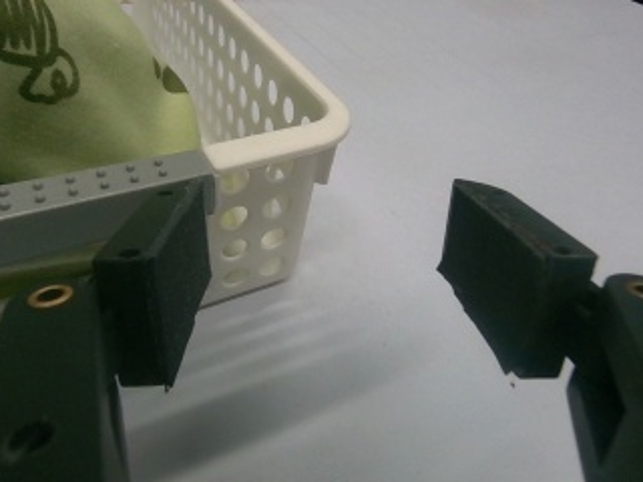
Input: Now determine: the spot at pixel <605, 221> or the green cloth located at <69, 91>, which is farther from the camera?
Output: The spot at pixel <605, 221>
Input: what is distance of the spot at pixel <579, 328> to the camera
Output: About 7.7 centimetres
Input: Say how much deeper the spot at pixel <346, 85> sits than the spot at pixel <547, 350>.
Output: About 23.7 centimetres
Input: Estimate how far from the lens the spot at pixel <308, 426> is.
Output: About 13.7 centimetres
